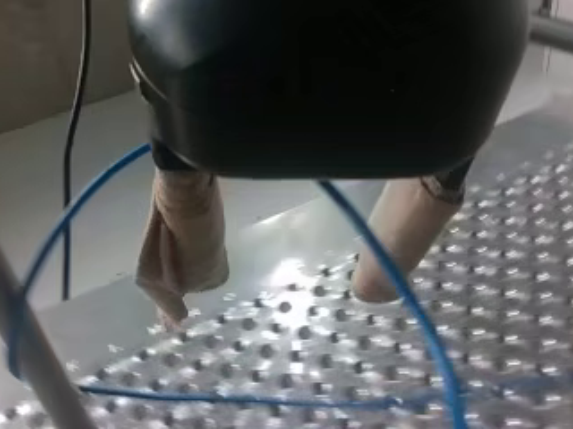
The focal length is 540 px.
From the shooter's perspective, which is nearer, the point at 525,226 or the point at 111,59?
the point at 525,226

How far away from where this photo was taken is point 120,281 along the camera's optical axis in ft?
0.97

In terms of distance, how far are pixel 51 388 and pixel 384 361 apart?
13.4 cm

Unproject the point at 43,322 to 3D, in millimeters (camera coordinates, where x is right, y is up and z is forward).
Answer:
(-125, -56, 276)

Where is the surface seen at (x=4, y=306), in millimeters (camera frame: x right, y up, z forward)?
(-77, -25, 145)

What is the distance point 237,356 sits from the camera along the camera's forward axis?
245mm

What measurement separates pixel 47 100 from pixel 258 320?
2.18 metres

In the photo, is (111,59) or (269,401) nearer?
(269,401)

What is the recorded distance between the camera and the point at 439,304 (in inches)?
10.15

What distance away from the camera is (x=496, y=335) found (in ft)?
0.79

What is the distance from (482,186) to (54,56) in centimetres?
213.7

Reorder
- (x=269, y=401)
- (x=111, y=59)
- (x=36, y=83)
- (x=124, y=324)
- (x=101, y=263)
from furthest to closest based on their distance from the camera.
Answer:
(x=111, y=59) > (x=36, y=83) > (x=101, y=263) > (x=124, y=324) > (x=269, y=401)

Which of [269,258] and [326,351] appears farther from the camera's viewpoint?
[269,258]

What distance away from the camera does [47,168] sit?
1.80 meters

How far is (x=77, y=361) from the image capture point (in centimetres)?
25.1

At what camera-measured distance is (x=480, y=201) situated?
31.9cm

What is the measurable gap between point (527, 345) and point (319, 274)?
0.331ft

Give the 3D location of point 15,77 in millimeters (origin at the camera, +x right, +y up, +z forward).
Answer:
(-1034, 522, 2062)

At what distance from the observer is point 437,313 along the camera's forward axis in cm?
25.3

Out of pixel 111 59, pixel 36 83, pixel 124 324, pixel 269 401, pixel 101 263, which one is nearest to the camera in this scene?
pixel 269 401

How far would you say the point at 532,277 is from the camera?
0.875ft

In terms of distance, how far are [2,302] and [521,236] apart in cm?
24.8

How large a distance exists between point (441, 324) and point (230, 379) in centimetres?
9.8
